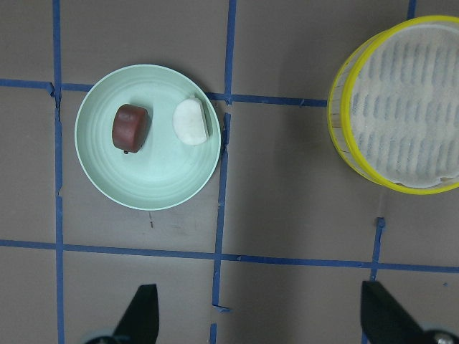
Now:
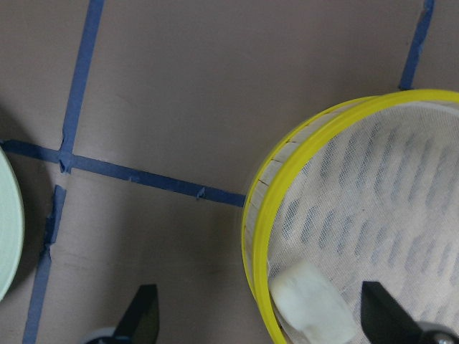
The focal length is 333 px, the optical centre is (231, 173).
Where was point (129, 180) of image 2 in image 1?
[262, 103]
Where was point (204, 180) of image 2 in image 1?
[302, 95]
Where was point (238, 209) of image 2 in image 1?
[324, 108]
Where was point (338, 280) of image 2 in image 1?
[388, 134]
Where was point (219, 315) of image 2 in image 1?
[322, 170]
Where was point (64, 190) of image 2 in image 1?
[230, 114]
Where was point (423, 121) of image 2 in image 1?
[422, 35]
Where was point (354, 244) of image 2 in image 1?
[394, 112]
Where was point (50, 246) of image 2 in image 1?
[226, 146]
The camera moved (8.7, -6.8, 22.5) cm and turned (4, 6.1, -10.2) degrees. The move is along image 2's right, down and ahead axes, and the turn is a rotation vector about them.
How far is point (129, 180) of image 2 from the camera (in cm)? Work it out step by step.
Match in image 1: (262, 103)
Lens distortion: small
With the camera's turn undone = (262, 103) rotated by (-4, -6.1, 10.2) degrees = (236, 131)
Parallax in x = 236 - 129 = 107 px
Pixels from centre = 236 - 231 = 5 px
Depth = (focal length · move right - pixels from centre · move ahead) / parallax = (333 · 8.7 - 5 · 22.5) / 107 = (2897.1 - 112.5) / 107 = 2784.6 / 107 = 26.0 cm
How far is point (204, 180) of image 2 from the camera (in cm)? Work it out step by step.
Match in image 1: (302, 95)
Lens distortion: small
With the camera's turn undone = (302, 95) rotated by (-4, -6.1, 10.2) degrees = (275, 130)
Parallax in x = 275 - 204 = 71 px
Pixels from centre = 275 - 231 = 44 px
Depth = (focal length · move right - pixels from centre · move ahead) / parallax = (333 · 8.7 - 44 · 22.5) / 71 = (2897.1 - 990) / 71 = 1907.1 / 71 = 26.9 cm
